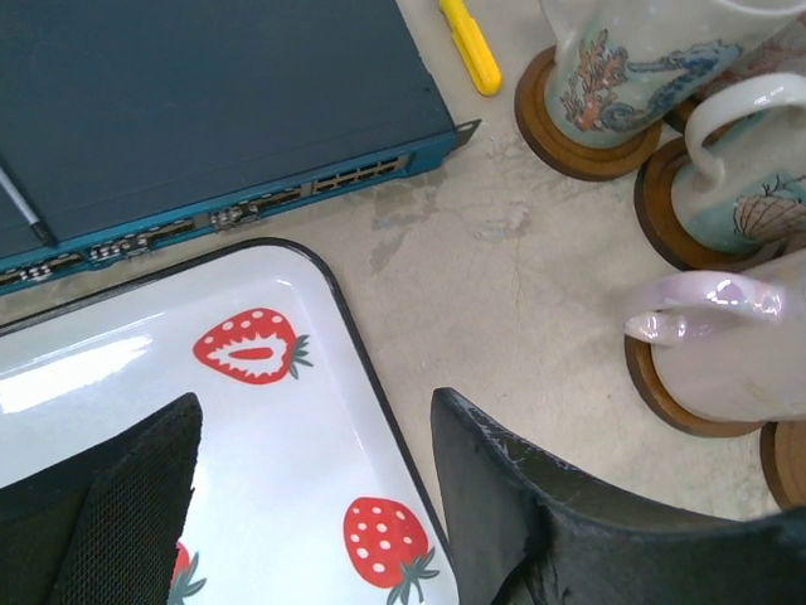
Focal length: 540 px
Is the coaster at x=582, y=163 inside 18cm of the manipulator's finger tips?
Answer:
No
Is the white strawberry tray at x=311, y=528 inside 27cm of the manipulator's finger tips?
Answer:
Yes
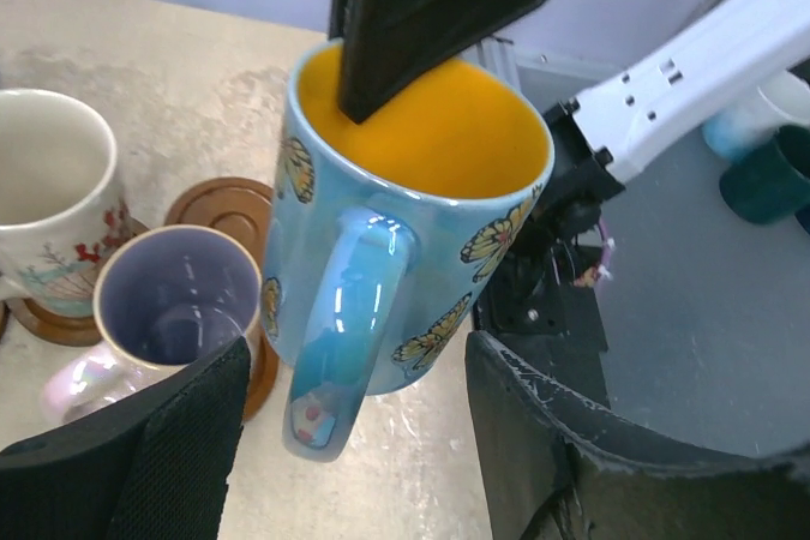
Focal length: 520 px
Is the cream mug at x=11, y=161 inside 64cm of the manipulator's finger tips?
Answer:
Yes
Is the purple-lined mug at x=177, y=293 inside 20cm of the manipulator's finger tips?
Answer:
No
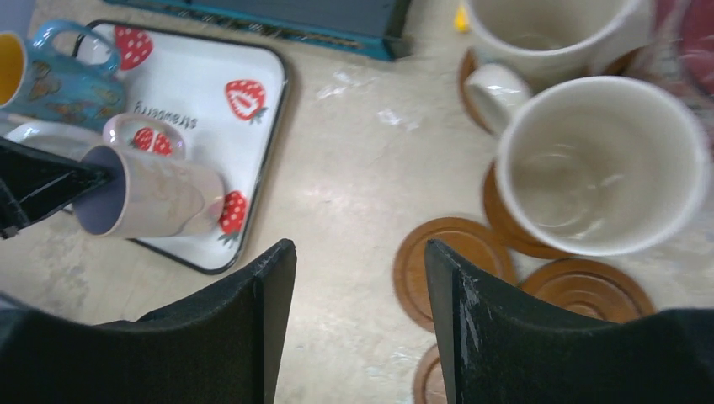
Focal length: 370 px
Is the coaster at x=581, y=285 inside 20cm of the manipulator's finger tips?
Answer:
No
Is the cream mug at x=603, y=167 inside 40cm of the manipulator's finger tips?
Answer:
Yes
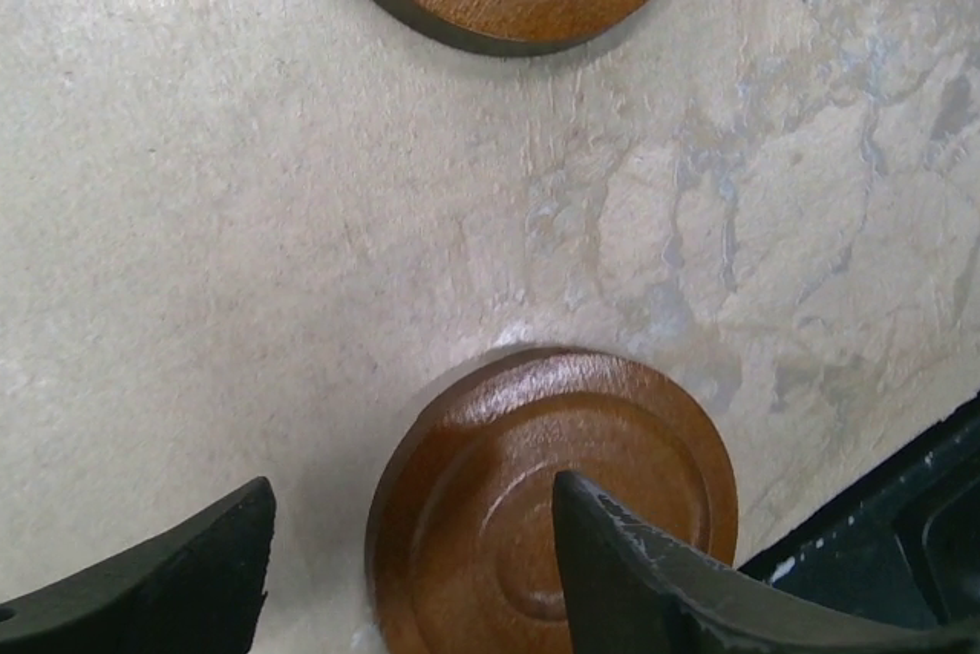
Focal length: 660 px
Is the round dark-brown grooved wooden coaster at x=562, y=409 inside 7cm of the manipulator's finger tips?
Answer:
Yes
